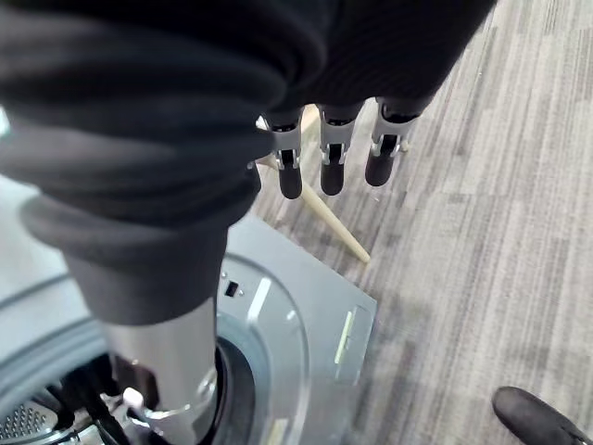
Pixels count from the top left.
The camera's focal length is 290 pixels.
Input: At what distance from the camera does pixel (363, 195) appear? In inches, please.
Output: around 29.8 in
Input: Camera distance of pixel (250, 241)? In inches, please.
Output: around 12.3 in
Input: Is pixel (461, 356) farther from the camera than pixel (81, 158), or is it the other way around?
Output: pixel (461, 356)
